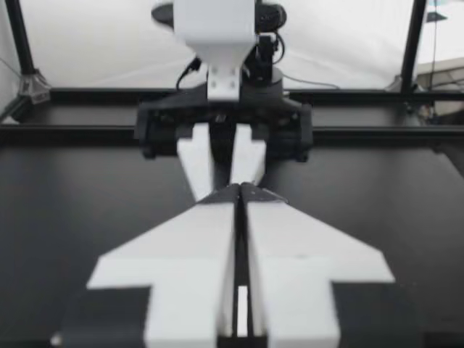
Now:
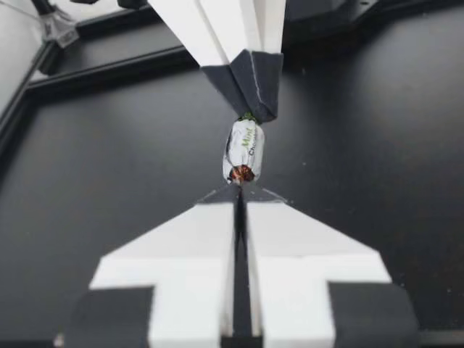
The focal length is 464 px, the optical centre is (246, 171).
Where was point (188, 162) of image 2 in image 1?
[130, 212]
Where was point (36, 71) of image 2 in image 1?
[8, 117]
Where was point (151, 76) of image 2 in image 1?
[109, 144]
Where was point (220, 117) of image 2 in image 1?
[162, 185]
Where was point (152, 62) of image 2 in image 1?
[113, 134]
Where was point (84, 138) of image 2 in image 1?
[42, 178]
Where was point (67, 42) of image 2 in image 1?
[38, 100]
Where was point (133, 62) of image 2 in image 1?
[98, 130]
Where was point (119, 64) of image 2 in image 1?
[85, 128]
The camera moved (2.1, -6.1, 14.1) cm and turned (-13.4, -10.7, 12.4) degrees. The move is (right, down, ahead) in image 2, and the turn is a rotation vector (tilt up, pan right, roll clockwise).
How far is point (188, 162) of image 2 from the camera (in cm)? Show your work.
Match in image 1: (130, 212)
Lens distortion: small
Without the rotation = (130, 212) rotated by (13.4, 10.7, -12.4) degrees = (218, 118)
Parallax in y = 118 − 162 = -44 px
Pixels from centre = 118 − 171 = -53 px
Depth = (focal length × move down − pixels from centre × move ahead) ÷ parallax = (464 × (-6.1) − (-53) × 14.1) ÷ (-44) = (-2830.4 − (-747.3)) ÷ (-44) = -2083.1 ÷ (-44) = 47.3 cm
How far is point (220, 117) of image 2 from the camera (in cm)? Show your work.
Match in image 1: (162, 185)
Lens distortion: small
Without the rotation = (162, 185) rotated by (13.4, 10.7, -12.4) degrees = (242, 85)
Parallax in y = 85 − 117 = -32 px
Pixels from centre = 85 − 171 = -86 px
Depth = (focal length × move down − pixels from centre × move ahead) ÷ parallax = (464 × (-6.1) − (-86) × 14.1) ÷ (-32) = (-2830.4 − (-1212.6)) ÷ (-32) = -1617.8 ÷ (-32) = 50.6 cm
